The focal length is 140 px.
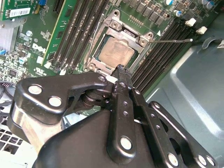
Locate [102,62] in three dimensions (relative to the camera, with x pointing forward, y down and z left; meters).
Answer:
(0.211, -0.031, 0.013)

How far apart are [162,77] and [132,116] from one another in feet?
0.552

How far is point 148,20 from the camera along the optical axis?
0.608 ft

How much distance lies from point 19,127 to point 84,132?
0.119ft

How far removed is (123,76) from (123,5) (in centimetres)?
9.8

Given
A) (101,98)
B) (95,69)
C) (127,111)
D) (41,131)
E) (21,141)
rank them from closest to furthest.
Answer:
(41,131), (127,111), (101,98), (95,69), (21,141)

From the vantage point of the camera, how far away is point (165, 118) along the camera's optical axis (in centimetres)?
10.6

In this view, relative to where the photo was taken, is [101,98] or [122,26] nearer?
[101,98]

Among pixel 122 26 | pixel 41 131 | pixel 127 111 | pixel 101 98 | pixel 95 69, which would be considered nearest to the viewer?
pixel 41 131

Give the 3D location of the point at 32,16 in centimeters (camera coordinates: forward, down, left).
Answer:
(18.2, -8.8, 10.5)

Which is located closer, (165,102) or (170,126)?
(170,126)

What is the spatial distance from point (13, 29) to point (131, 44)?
159 millimetres

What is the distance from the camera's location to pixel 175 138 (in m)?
0.097

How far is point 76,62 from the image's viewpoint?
0.706 ft

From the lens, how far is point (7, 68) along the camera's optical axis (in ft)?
0.726

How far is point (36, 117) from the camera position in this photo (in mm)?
66

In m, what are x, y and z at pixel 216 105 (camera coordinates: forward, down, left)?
(0.140, 0.023, -0.107)

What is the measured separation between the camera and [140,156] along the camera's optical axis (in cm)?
6.7

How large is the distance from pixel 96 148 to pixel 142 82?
18.7 cm

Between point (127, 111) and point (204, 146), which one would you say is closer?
point (127, 111)

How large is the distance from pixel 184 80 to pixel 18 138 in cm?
29.0

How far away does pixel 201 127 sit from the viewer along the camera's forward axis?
0.464ft

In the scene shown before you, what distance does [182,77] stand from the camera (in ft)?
0.661
